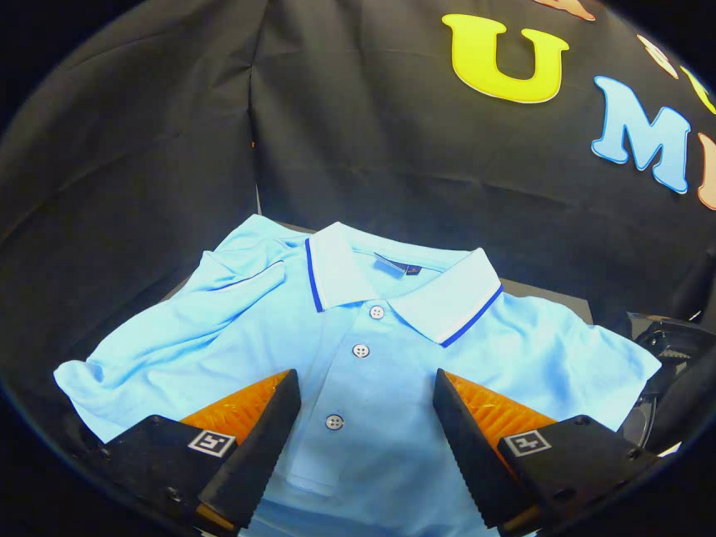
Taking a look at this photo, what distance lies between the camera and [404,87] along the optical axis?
495mm

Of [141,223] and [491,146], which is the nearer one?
[141,223]

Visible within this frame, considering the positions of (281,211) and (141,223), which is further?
(281,211)

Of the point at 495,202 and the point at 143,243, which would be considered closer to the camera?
the point at 143,243

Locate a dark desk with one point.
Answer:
[548, 296]

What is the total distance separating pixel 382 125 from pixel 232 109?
36.6 cm

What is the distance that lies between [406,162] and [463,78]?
0.30m

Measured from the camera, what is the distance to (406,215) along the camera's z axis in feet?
2.40

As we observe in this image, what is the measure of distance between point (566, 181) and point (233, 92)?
33.82 inches

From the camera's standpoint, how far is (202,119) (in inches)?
17.97

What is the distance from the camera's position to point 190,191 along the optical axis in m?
0.54

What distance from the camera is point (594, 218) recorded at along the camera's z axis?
0.52 m

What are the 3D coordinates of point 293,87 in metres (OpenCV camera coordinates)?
(-0.160, -0.490, 0.497)

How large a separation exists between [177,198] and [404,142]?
568mm

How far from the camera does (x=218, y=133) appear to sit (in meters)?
0.51

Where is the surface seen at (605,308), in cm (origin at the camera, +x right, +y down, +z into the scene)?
(84.0, 15.7, 63.1)

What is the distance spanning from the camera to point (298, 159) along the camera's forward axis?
0.62m

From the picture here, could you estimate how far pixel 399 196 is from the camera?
69.4 cm
